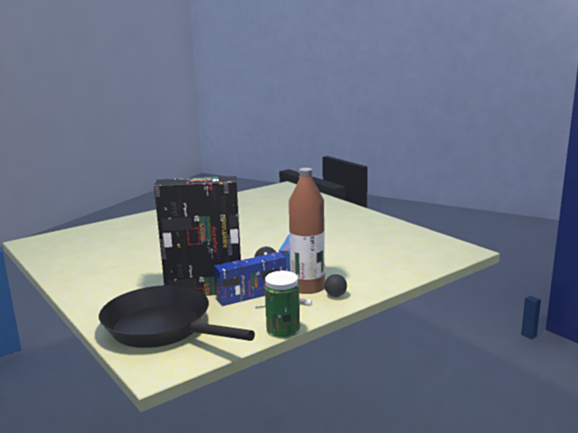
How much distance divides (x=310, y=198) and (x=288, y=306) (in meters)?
0.284

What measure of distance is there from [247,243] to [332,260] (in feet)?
0.973

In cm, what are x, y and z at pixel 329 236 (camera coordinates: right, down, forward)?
(12.6, 6.4, 189.9)

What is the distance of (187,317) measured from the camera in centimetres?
141.0

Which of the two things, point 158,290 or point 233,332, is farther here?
point 158,290

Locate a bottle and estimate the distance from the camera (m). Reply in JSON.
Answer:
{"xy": [307, 234], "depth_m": 1.465}

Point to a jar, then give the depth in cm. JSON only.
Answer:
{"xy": [282, 304], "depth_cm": 128.8}

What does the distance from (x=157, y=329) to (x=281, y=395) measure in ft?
4.168

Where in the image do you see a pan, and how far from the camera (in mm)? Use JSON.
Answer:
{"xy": [162, 317], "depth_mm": 1418}

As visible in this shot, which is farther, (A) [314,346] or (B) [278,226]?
(A) [314,346]

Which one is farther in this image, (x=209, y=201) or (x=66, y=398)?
(x=66, y=398)

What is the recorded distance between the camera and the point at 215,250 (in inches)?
58.61

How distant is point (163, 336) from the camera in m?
1.278

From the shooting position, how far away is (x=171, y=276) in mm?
1500

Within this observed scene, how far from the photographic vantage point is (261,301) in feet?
4.872

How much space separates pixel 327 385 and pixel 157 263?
114.4 centimetres

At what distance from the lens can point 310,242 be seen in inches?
57.93

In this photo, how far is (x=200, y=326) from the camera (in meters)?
1.279

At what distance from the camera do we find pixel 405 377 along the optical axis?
8.506ft

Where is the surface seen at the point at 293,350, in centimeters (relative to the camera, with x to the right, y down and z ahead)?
(2.3, 62.8, 283.6)

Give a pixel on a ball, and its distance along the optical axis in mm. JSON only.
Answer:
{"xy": [335, 285], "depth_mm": 1464}
